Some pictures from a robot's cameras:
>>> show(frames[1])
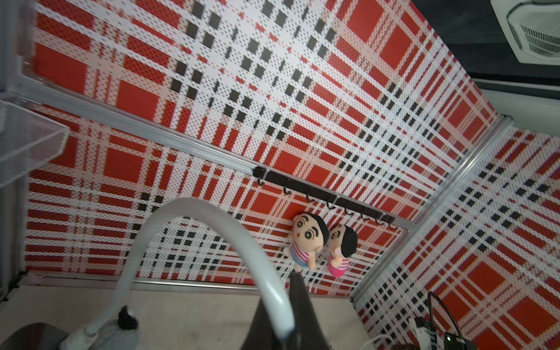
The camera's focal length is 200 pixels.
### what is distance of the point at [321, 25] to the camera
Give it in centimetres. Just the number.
42.5

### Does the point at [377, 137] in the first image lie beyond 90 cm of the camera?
no

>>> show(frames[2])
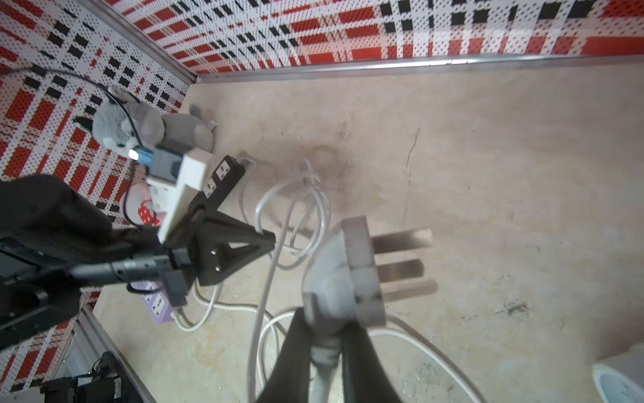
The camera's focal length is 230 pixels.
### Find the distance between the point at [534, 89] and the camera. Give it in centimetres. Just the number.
31.4

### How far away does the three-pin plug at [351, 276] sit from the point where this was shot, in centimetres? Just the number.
7.3

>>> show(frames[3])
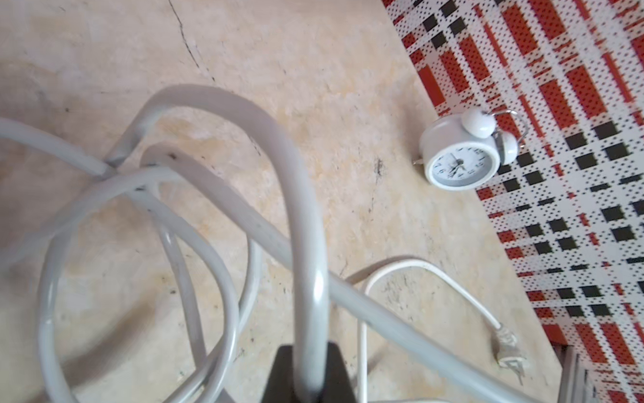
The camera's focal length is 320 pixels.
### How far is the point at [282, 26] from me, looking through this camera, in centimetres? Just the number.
33.0

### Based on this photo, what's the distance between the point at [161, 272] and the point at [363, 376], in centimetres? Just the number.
15.9

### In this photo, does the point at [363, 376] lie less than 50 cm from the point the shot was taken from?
yes

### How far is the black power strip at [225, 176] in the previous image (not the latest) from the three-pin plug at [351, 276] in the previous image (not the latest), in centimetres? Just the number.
48.9

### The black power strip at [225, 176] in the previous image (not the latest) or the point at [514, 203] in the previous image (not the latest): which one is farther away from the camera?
black power strip at [225, 176] in the previous image (not the latest)

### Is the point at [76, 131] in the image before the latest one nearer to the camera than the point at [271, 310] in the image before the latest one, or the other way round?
point at [271, 310] in the image before the latest one

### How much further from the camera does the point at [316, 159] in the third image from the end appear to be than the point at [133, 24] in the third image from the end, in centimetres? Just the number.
24.4

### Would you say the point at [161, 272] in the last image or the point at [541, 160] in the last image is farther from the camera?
point at [541, 160] in the last image

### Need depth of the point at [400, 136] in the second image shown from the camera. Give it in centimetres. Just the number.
38.0

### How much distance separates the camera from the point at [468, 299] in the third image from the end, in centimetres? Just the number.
67.3

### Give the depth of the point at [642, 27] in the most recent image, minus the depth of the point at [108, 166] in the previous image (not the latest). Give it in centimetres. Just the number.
-27.0

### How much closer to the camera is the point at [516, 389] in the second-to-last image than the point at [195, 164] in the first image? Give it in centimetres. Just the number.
25.4

